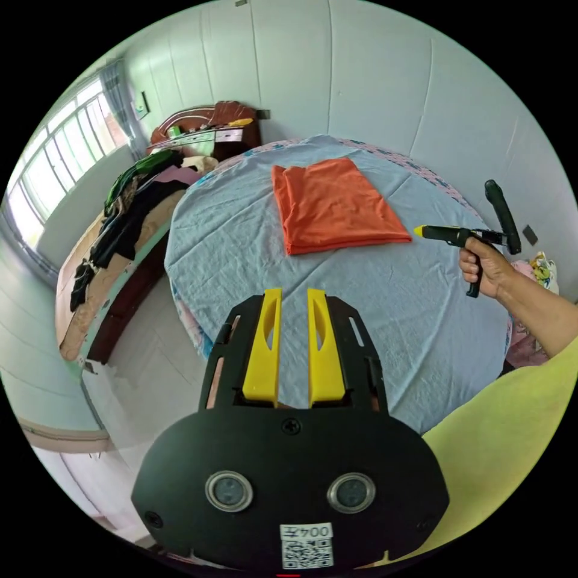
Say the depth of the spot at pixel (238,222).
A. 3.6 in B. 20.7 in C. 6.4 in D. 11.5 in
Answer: B.
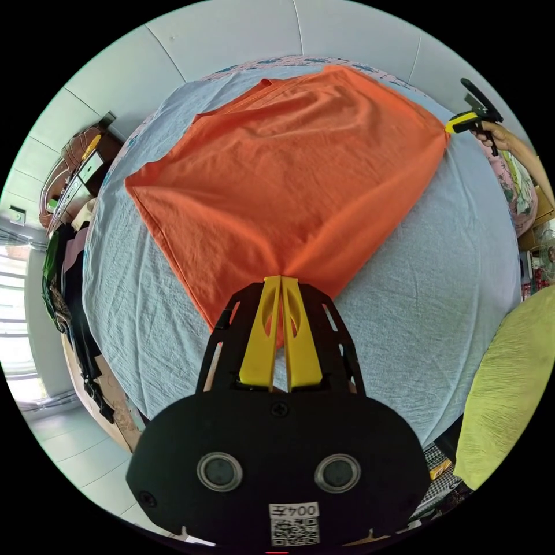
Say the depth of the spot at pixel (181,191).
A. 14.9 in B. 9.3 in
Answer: B.
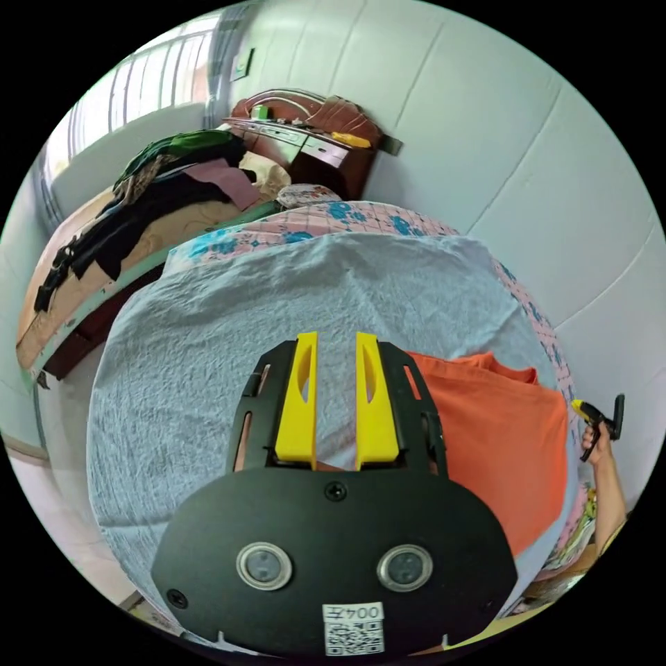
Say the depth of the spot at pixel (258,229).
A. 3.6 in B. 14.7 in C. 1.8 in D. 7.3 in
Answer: B.
